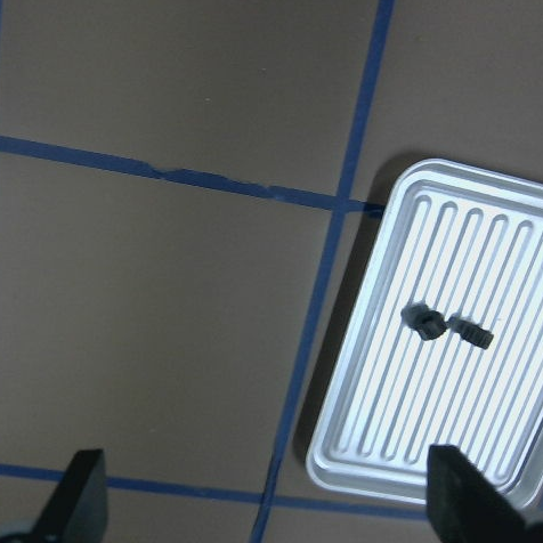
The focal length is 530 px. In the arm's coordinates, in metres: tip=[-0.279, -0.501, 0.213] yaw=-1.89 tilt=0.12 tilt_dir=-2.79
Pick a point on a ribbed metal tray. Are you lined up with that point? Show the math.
Ribbed metal tray: at (480, 245)
Spot straight below the gripper: (217, 288)
Error right in the image ≈ 0.190 m
Error up in the image ≈ 0.024 m
Image right, in the arm's axes = (cos(yaw), sin(yaw)) = (cos(-1.89), sin(-1.89)) = (-0.314, -0.949)
Image up, in the arm's axes = (-sin(yaw), cos(yaw)) = (0.949, -0.314)
Move = error right × image right + error up × image up = 0.190 × (-0.314, -0.949) + 0.024 × (0.949, -0.314) = (-0.037, -0.188) m
New position = tip + move = (-0.279, -0.501) + (-0.037, -0.188) = (-0.316, -0.689) m
Distance to move = √((-0.037)² + (-0.188)²) = 0.192 m
Lined up (within 0.02 m)? 0.192 ≥ 0.02, so no
